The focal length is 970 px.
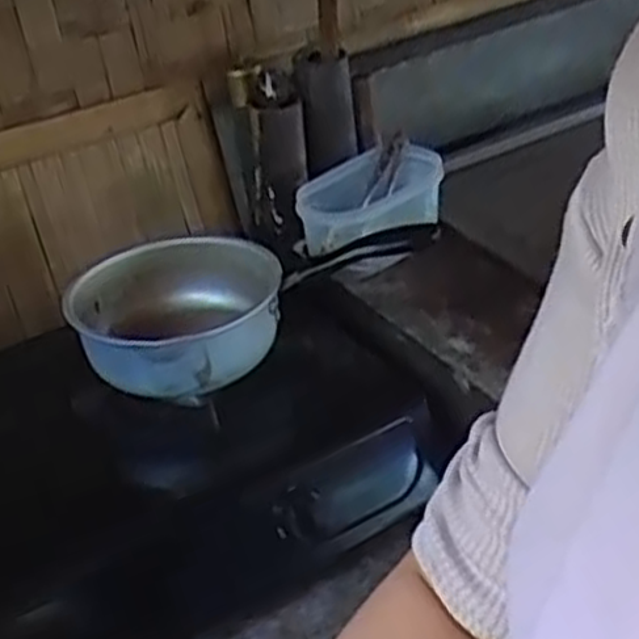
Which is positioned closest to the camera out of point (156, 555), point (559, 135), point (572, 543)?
point (572, 543)

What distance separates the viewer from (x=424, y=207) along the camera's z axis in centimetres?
100.3

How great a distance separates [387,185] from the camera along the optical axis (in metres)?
1.04

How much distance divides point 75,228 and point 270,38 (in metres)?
0.31

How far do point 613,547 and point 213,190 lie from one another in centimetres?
95.8

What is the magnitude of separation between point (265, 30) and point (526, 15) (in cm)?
36.6

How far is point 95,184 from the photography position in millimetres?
1050

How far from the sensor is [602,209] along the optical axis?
28.9 centimetres

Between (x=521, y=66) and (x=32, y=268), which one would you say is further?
(x=521, y=66)

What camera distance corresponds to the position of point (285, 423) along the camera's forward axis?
2.828ft

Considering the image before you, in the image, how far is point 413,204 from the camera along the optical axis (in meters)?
0.98

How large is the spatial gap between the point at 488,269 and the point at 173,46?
422mm

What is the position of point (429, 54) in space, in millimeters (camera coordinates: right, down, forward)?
(134, -322, 1195)

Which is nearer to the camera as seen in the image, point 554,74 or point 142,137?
point 142,137

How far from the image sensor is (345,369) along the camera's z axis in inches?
36.03

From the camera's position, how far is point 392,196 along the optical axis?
1020 millimetres

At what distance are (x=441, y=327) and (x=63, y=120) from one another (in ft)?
1.50

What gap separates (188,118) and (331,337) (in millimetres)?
340

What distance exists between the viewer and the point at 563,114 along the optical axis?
125.7 cm

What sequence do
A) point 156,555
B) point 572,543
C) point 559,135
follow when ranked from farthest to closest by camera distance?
point 559,135 > point 156,555 > point 572,543

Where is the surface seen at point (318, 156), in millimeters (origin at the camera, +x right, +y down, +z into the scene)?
(-2, -171, 1024)

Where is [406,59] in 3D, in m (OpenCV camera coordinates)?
(0.104, -0.313, 1.181)
